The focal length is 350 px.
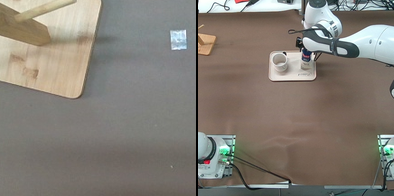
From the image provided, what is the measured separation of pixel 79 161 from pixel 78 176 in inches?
1.00

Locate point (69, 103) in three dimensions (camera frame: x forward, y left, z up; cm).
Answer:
(56.8, 4.3, -0.9)

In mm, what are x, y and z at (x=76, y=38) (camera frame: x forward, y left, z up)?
(558, 30, 90)

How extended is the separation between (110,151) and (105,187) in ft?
0.198

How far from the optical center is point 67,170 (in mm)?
574

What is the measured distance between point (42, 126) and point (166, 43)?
234mm

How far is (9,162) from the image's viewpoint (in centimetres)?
58.9

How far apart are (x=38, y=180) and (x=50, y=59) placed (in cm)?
19.5

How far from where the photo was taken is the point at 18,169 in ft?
1.924

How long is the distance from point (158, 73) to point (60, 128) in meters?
0.177

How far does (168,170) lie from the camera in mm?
547

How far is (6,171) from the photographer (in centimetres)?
59.0

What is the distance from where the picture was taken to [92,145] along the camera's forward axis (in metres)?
0.565

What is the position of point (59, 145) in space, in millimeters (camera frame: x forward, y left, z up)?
(574, 60, -77)

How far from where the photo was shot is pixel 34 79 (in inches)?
22.45

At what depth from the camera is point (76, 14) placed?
55.6cm

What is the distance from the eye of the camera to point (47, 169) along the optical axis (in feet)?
1.899

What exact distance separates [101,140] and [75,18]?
19.1cm
